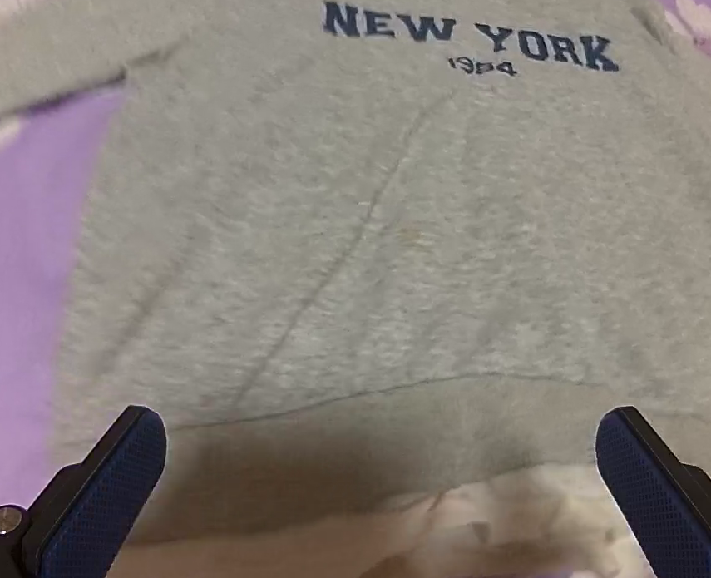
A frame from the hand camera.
What depth would a depth sensor at the camera report for the grey sweatshirt near x=427, y=208, in cm?
=> Looks like 23.4 centimeters.
What depth would a depth sensor at the camera report for the spot at x=216, y=540, in cm?
=> Looks like 15.7 centimeters.
What depth would a depth sensor at the camera report for the spot at x=478, y=175, in cm?
=> Looks like 24.8 centimeters.
What depth would a depth sensor at the camera report for the spot at x=357, y=232, in cm?
=> Looks like 22.5 centimeters.
What depth would a depth sensor at the camera report for the spot at x=585, y=59, in cm?
=> Looks like 32.0 centimeters.
What depth would a depth sensor at the camera report for the spot at x=2, y=277, in cm?
=> Looks like 20.3 centimeters.
